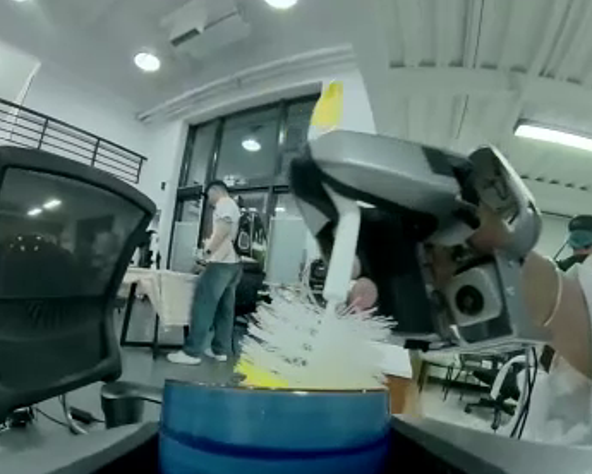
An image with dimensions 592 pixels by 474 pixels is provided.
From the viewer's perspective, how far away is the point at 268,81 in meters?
4.862

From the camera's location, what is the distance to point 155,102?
543.5 centimetres

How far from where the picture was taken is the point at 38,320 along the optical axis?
43.0 centimetres

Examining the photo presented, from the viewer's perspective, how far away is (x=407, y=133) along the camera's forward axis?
8.785ft

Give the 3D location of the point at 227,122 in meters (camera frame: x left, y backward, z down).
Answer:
(1.420, -5.480, -2.521)

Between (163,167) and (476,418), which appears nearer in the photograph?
(476,418)

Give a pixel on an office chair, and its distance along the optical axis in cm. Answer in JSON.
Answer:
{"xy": [40, 279], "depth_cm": 43.6}

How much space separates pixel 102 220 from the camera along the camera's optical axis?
562 mm

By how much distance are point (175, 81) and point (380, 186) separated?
21.638 feet

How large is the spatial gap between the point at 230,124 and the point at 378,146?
6.004m

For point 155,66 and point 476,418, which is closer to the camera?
point 476,418

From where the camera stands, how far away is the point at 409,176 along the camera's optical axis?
0.117 m

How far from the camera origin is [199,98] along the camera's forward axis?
17.041ft

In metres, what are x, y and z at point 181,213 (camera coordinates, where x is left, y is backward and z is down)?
(2.462, -5.353, -0.572)

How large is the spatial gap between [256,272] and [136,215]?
3.337 meters

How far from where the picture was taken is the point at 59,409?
738 millimetres

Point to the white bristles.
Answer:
(313, 347)

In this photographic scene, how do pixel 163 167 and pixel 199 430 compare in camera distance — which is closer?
pixel 199 430

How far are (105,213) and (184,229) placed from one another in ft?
16.399
